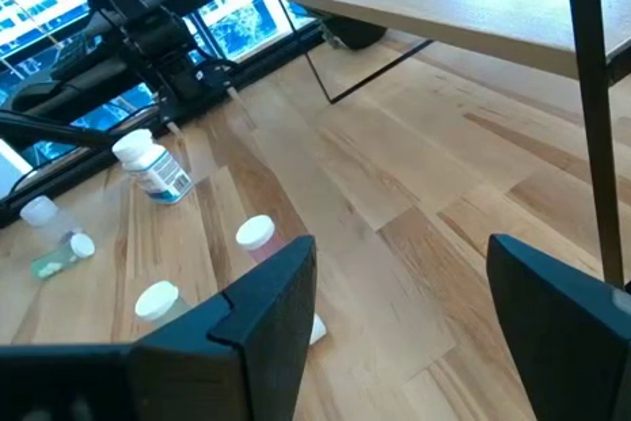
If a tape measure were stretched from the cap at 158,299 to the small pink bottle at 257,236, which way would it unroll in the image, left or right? right
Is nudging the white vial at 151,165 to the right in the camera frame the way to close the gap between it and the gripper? yes
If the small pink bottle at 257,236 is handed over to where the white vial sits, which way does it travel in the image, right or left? left
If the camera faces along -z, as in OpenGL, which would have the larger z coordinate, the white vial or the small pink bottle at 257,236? the small pink bottle
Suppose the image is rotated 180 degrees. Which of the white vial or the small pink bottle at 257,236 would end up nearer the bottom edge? the white vial
